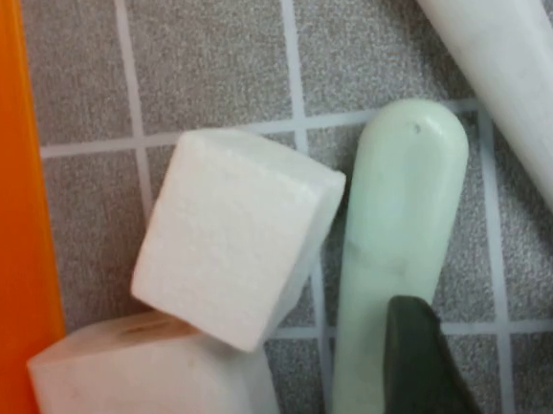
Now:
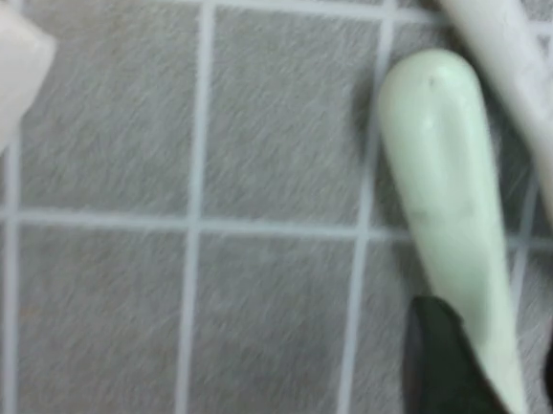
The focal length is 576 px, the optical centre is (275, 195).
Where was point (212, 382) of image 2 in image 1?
out of view
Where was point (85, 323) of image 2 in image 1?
out of view
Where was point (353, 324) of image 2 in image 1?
out of view
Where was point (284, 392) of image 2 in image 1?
out of view
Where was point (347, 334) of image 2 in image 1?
out of view
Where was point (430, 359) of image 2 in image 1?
on the gripper
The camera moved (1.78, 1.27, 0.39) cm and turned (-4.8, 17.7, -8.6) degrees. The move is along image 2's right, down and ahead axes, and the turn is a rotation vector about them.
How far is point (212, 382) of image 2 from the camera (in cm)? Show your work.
Match in image 1: out of view, so can't triangulate
Estimated depth ≈ 14.6 cm
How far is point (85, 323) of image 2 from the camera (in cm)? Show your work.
Match in image 1: out of view, so can't triangulate
Estimated depth ≈ 14.1 cm
